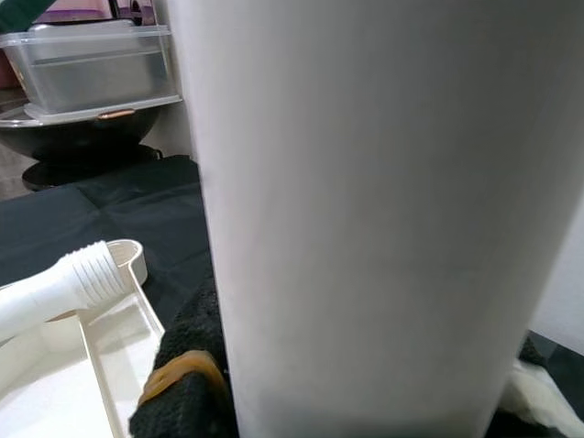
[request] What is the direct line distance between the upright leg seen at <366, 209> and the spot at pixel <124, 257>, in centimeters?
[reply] 30.0 centimeters
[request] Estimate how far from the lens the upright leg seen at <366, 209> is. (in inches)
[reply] 1.7 inches
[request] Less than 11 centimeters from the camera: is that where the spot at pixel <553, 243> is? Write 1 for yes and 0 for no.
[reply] 1
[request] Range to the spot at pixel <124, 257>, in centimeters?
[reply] 30.3 centimeters
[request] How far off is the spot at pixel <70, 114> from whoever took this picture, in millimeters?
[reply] 584 millimeters
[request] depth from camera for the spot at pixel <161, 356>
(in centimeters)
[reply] 6.4 centimeters
